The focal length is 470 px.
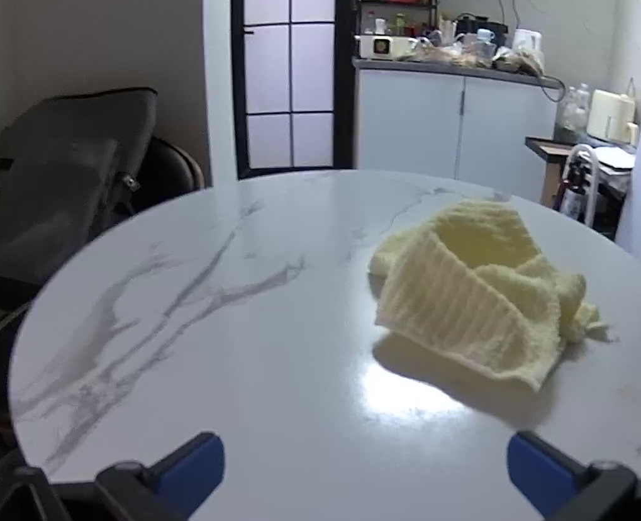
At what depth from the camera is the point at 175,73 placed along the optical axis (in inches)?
34.12

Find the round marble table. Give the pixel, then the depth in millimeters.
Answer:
(194,324), 310 millimeters

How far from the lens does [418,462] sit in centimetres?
20.3

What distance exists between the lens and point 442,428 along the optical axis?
22.0cm

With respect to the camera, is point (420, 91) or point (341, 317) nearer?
point (341, 317)

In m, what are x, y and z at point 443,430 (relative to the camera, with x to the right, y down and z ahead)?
(0.062, 0.086, 0.220)

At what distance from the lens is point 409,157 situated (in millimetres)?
2147

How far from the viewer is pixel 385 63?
1942mm

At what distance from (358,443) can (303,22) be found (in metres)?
2.56

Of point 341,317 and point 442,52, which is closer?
point 341,317

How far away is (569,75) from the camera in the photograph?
2.28 m

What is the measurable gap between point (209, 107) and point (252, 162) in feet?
6.06

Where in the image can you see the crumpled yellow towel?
[480, 293]

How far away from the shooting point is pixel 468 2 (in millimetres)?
2181

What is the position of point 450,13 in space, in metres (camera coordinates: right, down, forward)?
(0.656, -1.369, 2.212)

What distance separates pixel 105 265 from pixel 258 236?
14.7cm

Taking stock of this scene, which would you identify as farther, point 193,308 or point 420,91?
point 420,91

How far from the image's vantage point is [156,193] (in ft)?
2.71

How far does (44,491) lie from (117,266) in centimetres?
34.7
